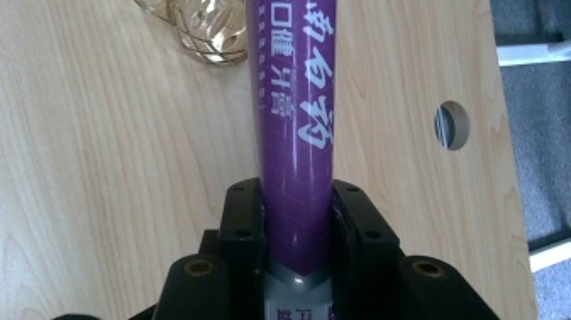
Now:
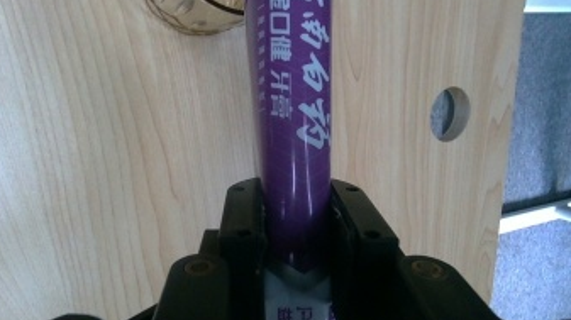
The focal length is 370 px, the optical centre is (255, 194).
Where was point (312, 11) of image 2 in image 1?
moved
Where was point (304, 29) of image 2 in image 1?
moved
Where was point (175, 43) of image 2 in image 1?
[204, 73]
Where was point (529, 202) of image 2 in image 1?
[544, 240]
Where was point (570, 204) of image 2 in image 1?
out of view
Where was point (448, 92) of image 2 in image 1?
[445, 108]
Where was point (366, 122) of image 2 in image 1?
[378, 135]
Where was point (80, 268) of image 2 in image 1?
[125, 289]
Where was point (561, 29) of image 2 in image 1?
[526, 78]
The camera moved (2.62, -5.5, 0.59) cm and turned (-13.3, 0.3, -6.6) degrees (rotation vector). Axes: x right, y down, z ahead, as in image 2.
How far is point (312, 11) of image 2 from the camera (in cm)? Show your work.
Same point in image 1: it moved, so can't triangulate
Estimated depth ≈ 7.9 cm
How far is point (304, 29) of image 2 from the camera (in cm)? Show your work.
Same point in image 1: it moved, so can't triangulate
Estimated depth ≈ 7.9 cm
